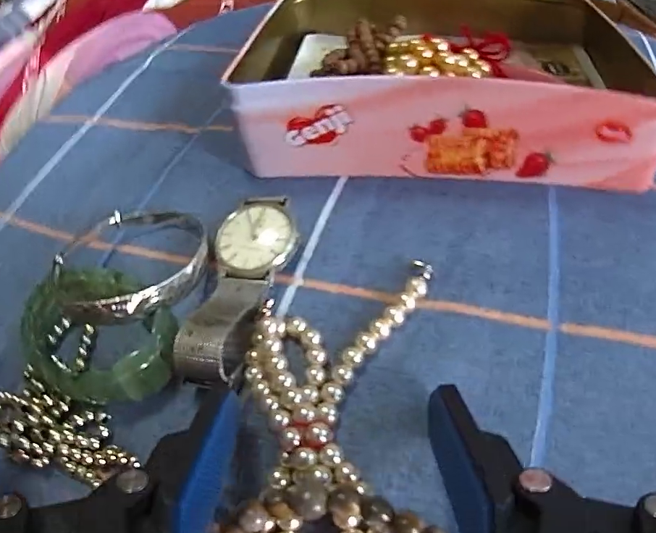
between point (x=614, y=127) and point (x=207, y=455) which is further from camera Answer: Probably point (x=614, y=127).
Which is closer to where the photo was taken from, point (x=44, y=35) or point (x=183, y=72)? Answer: point (x=183, y=72)
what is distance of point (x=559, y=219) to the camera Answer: Close to 6.4 inches.
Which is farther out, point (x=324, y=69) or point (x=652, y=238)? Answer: Point (x=324, y=69) is farther.
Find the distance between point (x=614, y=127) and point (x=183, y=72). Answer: About 10.4 inches, straight-line.
